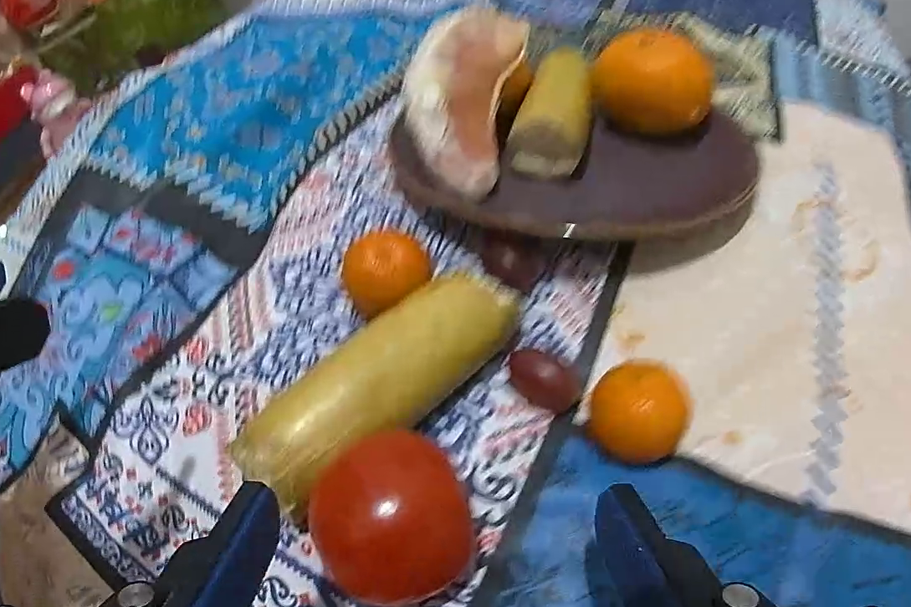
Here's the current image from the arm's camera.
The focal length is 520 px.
1. Could you check which is nearer to the camera, the brown plate at 632,188 or the patchwork cloth at 860,460? Reply in plain English.
The patchwork cloth is in front.
2. Would you mind estimating how wide the red tomato at 391,524 is, in m? Roughly is fine. Reply in plain English.
Close to 0.04 metres.
3. Which is farther out, the red tomato at 391,524 or the orange at 637,403? Reply in plain English.
The orange is further.
